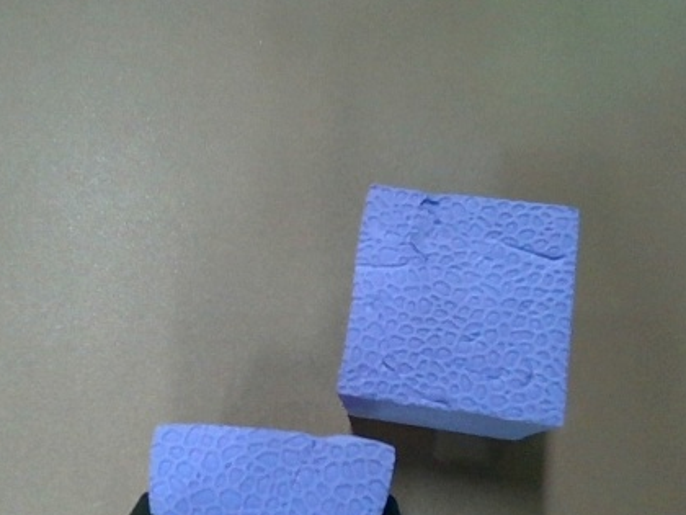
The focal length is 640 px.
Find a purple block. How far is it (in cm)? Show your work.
Pixel: (463, 282)
Edge pixels: (354, 302), (570, 326)
Apparent size = sqrt((570 - 354)^2 + (326 - 302)^2) = 217 px
Actual size ≈ 5.8 cm
Depth = focal length * actual size / apparent size = 640 * 5.8 / 217 = 17.1 cm
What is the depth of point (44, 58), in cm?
25.1
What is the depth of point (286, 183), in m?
0.24
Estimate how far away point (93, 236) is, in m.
0.23
